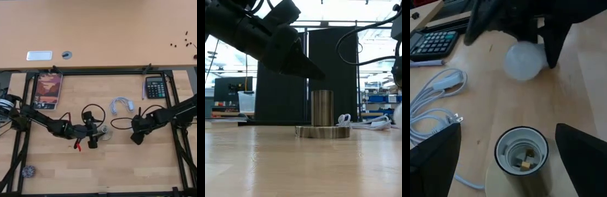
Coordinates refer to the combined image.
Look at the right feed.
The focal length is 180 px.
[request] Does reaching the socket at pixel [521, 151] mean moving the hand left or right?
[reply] right
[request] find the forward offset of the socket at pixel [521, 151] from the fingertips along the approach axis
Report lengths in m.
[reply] 0.013 m
